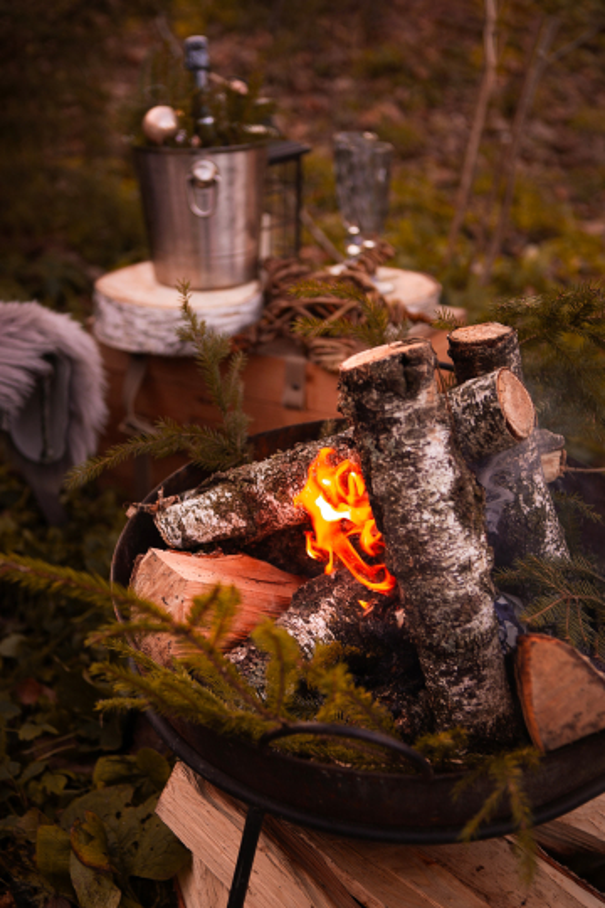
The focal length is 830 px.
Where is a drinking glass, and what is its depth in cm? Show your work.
Pixel: (362, 187)
Endpoints: (362, 133), (362, 251)
Size in pixels = 251 - 133 = 118 px
Actual size ~ 18.8 cm
Depth = focal length * actual size / size in pixels = 830 * 18.8 / 118 = 132.2 cm
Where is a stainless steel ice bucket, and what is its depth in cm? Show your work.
Pixel: (204, 212)
Endpoints: (194, 148), (212, 288)
Size in pixels = sqrt((212 - 194)**2 + (288 - 148)**2) = 141 px
Actual size ~ 19.5 cm
Depth = focal length * actual size / size in pixels = 830 * 19.5 / 141 = 114.8 cm
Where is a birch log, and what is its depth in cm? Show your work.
Pixel: (431, 532)
Endpoints: (380, 347), (484, 733)
Size in pixels = sqrt((484 - 380)**2 + (733 - 347)**2) = 400 px
Actual size ~ 31.6 cm
Depth = focal length * actual size / size in pixels = 830 * 31.6 / 400 = 65.6 cm
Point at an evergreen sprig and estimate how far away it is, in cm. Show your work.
Pixel: (190, 436)
Endpoints: (76, 486), (239, 352)
Size in pixels = sqrt((239 - 76)**2 + (486 - 352)**2) = 211 px
Actual size ~ 22.2 cm
Depth = focal length * actual size / size in pixels = 830 * 22.2 / 211 = 87.3 cm
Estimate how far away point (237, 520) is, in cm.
81.3
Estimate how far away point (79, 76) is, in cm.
185.9
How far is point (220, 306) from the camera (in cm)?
117.3
